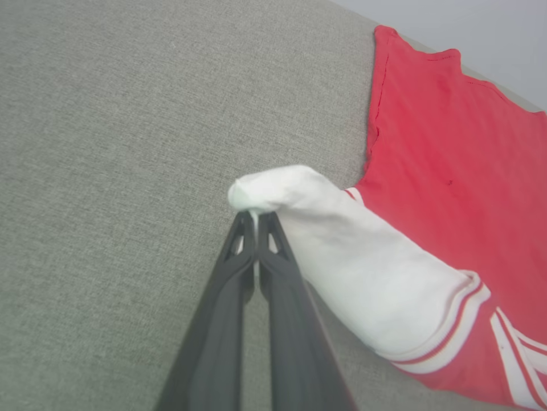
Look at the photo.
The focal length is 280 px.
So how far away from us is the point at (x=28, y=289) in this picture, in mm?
Around 134 mm
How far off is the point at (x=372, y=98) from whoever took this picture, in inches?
Around 10.1 in
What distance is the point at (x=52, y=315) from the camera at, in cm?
Around 13.3 cm
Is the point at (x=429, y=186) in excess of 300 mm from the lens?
No
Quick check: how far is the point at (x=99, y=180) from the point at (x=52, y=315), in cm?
Around 7.5 cm
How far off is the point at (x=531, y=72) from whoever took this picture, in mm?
Around 539 mm
